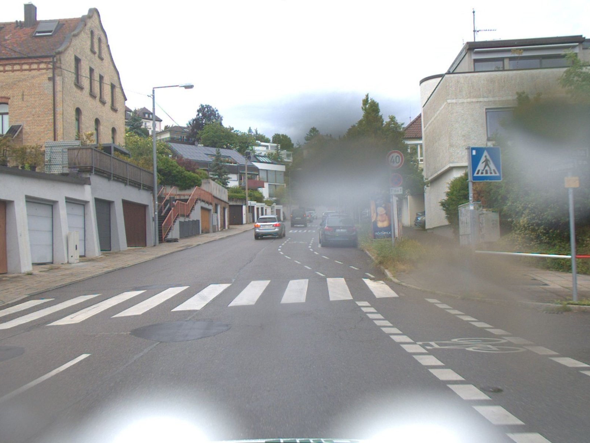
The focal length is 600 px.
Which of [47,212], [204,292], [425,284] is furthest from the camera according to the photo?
[47,212]

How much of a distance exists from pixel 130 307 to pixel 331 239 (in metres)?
17.7

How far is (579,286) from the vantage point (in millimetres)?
12041

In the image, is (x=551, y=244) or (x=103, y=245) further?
(x=103, y=245)

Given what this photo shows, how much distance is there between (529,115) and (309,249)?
10.9 m

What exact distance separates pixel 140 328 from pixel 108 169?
1927cm

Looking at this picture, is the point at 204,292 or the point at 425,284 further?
the point at 425,284

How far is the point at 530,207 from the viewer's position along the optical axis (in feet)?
61.9

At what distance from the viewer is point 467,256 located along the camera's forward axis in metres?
20.6

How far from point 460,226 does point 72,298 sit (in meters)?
17.7

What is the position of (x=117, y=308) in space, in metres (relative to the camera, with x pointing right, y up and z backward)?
(-3.58, -1.65, -11.91)

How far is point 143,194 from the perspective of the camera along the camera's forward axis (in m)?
32.6

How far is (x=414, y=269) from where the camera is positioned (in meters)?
17.5

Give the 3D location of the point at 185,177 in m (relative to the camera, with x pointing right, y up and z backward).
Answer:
(-9.54, 3.65, -51.53)

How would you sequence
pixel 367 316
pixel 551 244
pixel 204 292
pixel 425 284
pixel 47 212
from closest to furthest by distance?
pixel 367 316 → pixel 204 292 → pixel 425 284 → pixel 551 244 → pixel 47 212

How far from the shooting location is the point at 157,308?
1141cm

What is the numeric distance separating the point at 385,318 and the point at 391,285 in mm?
4728

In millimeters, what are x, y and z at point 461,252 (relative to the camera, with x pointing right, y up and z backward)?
(6135, -1089, -22170)

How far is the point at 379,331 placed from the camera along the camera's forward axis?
8.88 meters

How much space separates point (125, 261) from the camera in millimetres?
23450

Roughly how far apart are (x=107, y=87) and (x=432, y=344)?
123ft

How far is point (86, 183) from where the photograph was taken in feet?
80.5
